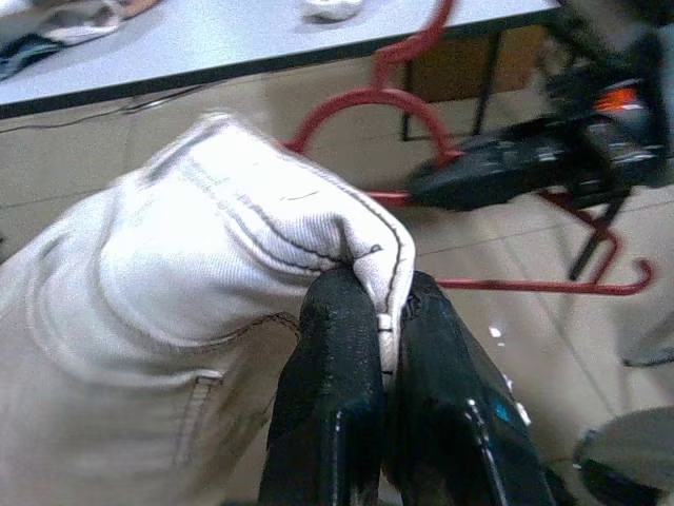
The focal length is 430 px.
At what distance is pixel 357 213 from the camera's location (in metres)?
0.088

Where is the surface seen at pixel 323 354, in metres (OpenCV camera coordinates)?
(-0.003, 0.015, 0.064)

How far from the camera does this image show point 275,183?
10.2cm

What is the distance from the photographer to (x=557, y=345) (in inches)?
36.18

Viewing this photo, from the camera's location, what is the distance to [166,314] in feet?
0.353

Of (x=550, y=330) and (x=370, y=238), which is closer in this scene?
(x=370, y=238)

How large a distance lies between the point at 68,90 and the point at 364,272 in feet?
1.608

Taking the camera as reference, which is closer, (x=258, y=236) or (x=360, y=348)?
(x=360, y=348)

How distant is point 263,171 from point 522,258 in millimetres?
1030

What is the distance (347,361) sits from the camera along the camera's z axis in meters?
0.063

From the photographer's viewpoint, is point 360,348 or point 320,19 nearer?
point 360,348

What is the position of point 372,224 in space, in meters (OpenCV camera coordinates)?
(0.006, -0.006, 0.086)

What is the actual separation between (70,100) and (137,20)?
0.169 meters

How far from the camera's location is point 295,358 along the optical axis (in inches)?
2.64

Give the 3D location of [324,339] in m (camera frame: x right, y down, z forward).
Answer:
(-0.002, 0.013, 0.066)

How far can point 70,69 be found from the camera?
0.463 metres

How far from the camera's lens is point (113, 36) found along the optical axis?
1.665ft

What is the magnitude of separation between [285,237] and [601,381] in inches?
39.45

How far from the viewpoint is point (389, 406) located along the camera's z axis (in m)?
0.068

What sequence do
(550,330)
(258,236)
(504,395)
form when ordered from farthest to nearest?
(550,330) > (258,236) > (504,395)

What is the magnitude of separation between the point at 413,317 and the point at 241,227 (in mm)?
44

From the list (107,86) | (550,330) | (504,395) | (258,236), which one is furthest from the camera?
(550,330)
